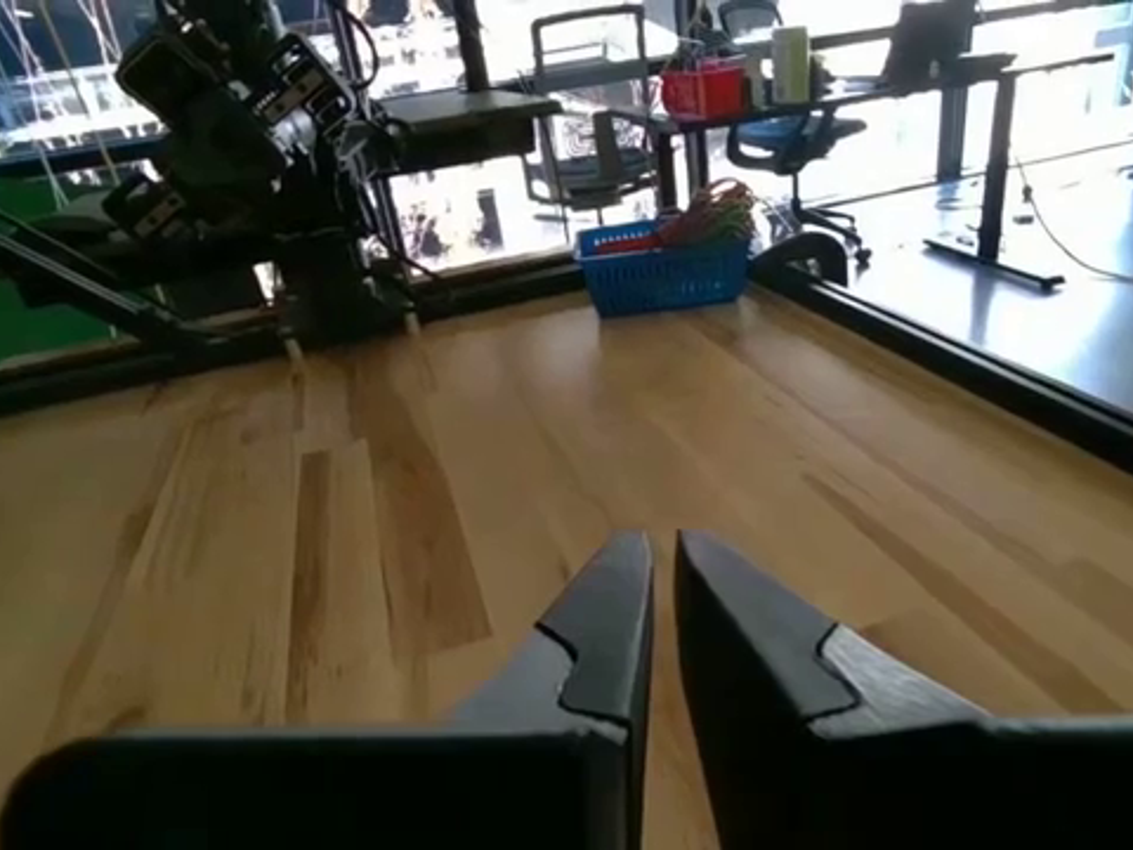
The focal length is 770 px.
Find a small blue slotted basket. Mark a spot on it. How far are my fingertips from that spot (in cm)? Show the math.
Where the fingertips would meet: at (673, 558), depth ≈ 10.9 cm
Small blue slotted basket: at (669, 279), depth ≈ 67.0 cm
Ahead = object depth - fingertip depth = 67.0 - 10.9 = 56.1 cm
Right of the fingertips ≈ 5.1 cm
Down from the fingertips ≈ -14.8 cm
Straight-line distance = √(ahead² + right² + down²) = √(56.1² + 5.1² + (-14.8)²) = 58.2 cm
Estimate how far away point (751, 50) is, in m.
2.465
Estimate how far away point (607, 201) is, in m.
3.394
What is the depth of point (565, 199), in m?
3.359
